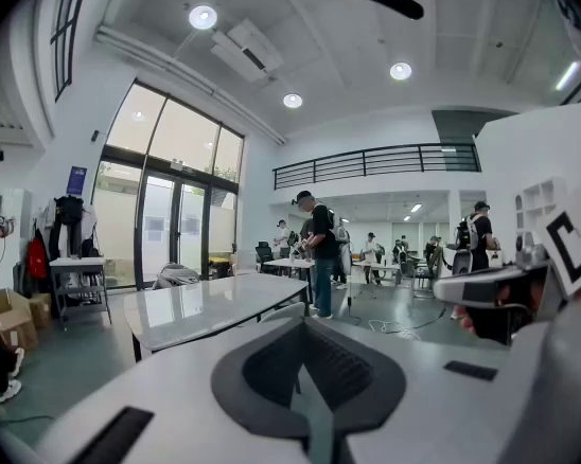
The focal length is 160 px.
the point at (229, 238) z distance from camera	4.59m
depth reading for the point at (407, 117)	3.51m
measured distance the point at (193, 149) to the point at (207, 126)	0.93m
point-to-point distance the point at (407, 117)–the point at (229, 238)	6.49m
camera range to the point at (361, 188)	4.01m
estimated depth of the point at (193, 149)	3.57m
